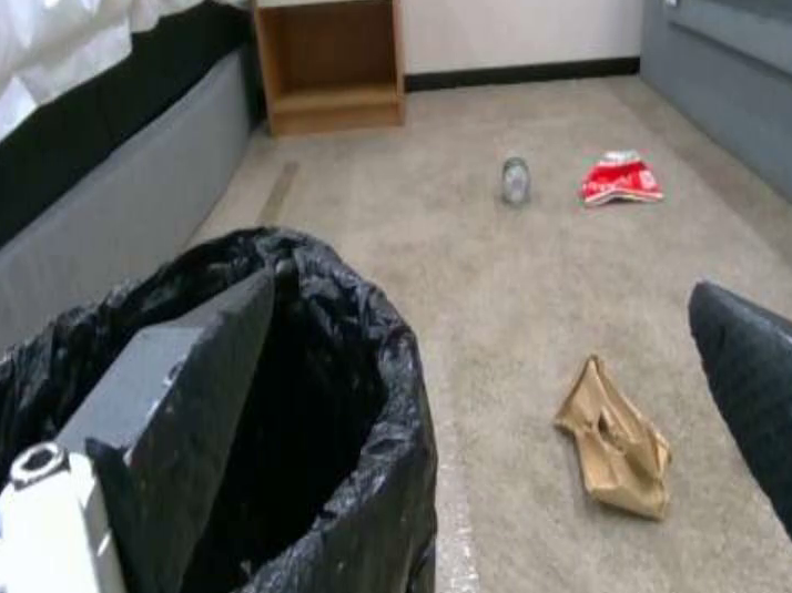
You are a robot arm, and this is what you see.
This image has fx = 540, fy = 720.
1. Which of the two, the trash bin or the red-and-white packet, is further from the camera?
The red-and-white packet
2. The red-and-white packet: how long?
About 154 millimeters
